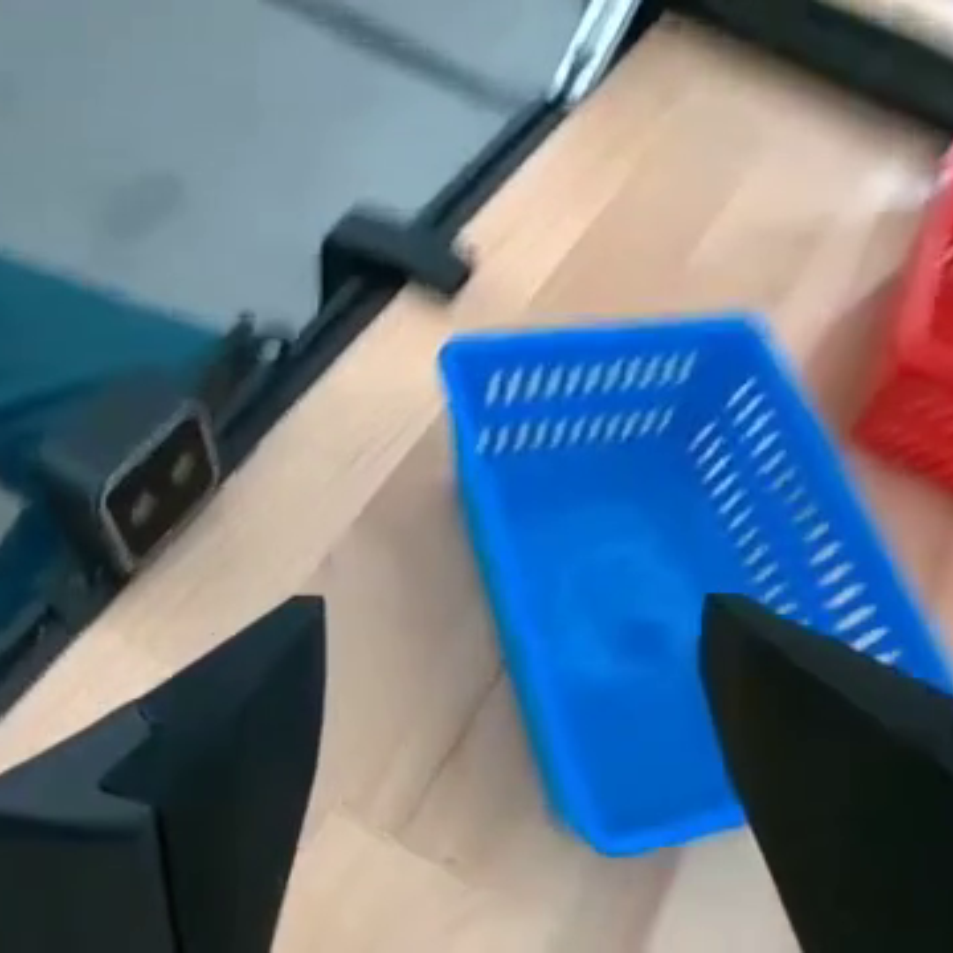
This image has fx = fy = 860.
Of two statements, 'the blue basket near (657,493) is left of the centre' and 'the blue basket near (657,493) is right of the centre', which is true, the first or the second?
the second
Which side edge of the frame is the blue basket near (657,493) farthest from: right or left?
left
